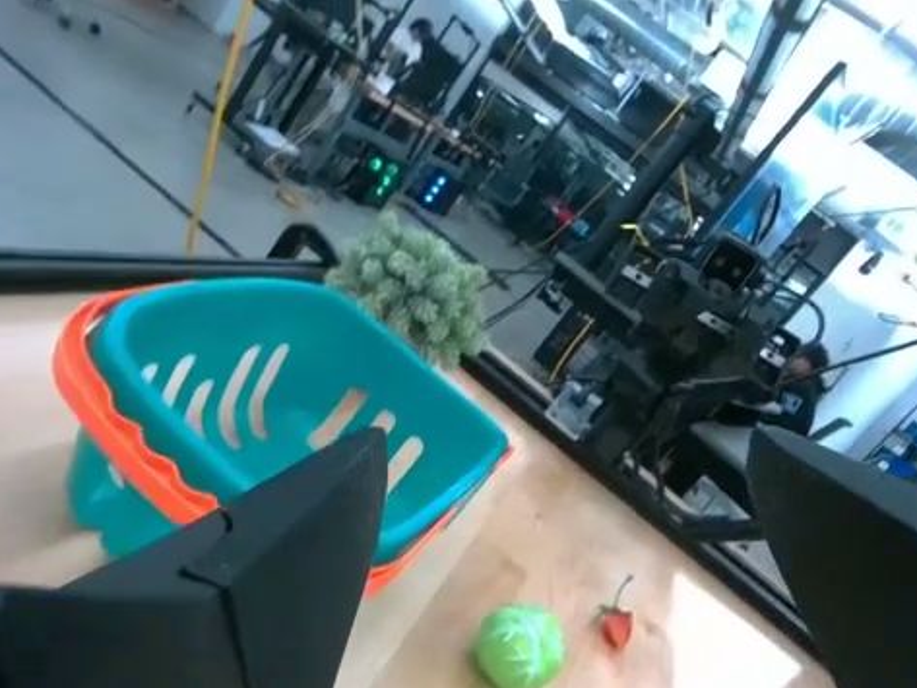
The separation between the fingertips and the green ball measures 27.2 cm.
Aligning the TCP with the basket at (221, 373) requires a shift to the left.
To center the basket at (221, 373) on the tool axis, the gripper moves 18.0 cm left and 7.9 cm down.
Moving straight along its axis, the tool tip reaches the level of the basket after 23.5 cm.
